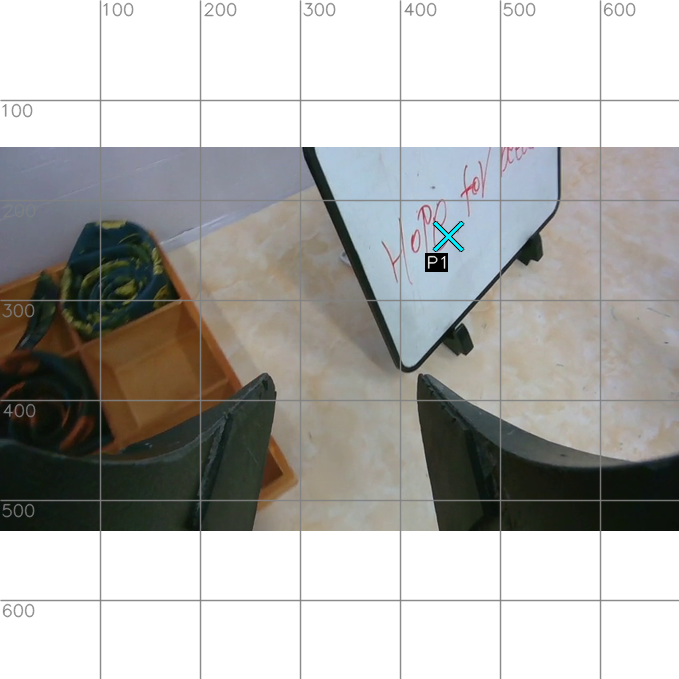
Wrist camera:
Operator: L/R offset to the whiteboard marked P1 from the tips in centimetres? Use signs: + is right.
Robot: 8.5
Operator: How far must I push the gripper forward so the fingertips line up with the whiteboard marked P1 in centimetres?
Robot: 16.6
